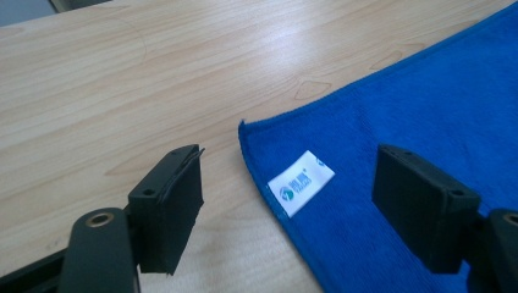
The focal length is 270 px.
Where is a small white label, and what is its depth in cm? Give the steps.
Pixel: (301, 181)
Endpoints: (288, 168), (313, 195)
Size in the image = √((313 - 288)² + (195 - 168)²) = 37 px
Physical size ≈ 2.0 cm
Depth = focal length × physical size / size in the image = 270 × 2.0 / 37 = 14.6 cm
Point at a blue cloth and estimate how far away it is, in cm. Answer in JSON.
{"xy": [434, 106], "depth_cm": 18.0}
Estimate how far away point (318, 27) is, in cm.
23.0
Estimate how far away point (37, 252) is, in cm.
12.6
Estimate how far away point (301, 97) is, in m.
0.18
